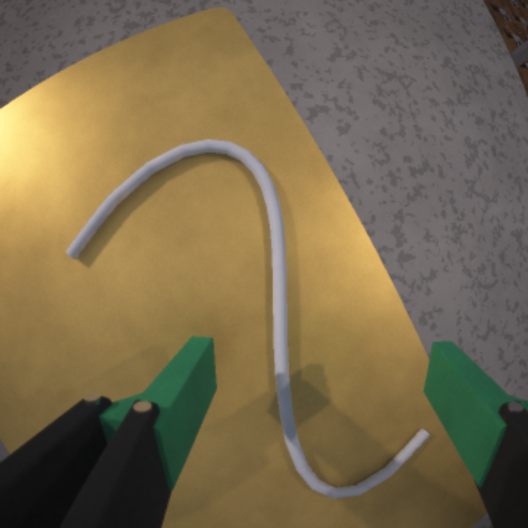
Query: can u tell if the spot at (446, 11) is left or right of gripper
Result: right
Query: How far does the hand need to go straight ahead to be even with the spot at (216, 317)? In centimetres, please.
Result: 3.0
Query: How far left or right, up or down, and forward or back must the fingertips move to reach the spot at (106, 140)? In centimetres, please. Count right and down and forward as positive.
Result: [-10.7, -9.6, 3.9]
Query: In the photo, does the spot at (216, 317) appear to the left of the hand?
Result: yes
